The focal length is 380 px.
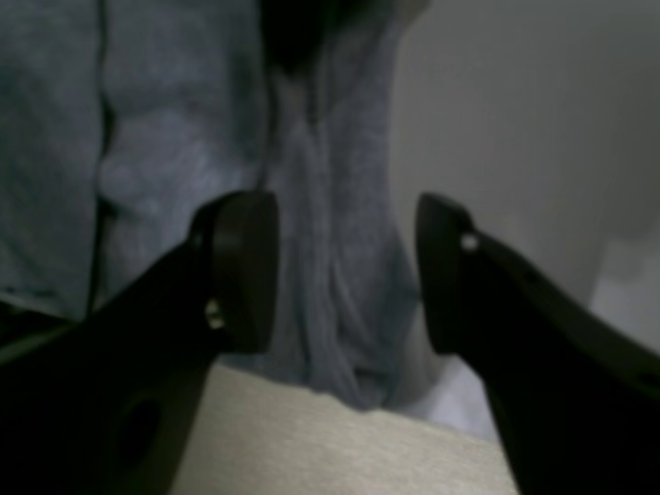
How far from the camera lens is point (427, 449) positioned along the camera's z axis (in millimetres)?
961

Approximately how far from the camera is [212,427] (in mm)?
1223

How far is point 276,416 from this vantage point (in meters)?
1.12

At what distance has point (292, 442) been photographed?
1117 mm

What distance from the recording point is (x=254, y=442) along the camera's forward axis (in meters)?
1.17

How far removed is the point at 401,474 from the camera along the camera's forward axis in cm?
100.2

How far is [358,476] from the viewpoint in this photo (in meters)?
1.05
